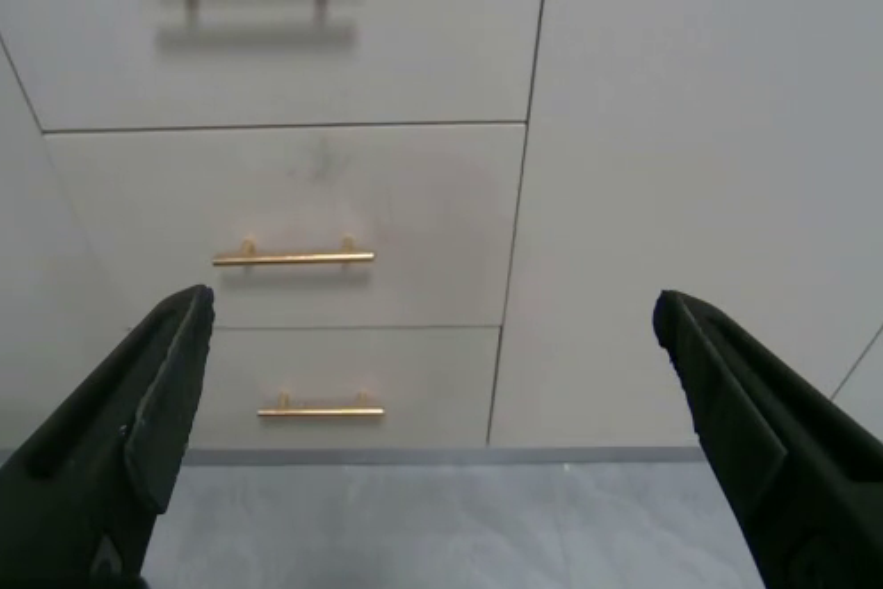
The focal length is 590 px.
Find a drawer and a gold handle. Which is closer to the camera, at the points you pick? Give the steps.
Drawer: at (412, 61), depth: about 43.7 cm
Gold handle: at (349, 255), depth: about 54.8 cm
Comparison: 43.7 < 54.8
Closer: drawer
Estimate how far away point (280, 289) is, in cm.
59.1
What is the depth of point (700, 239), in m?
0.547
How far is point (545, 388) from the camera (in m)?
0.699
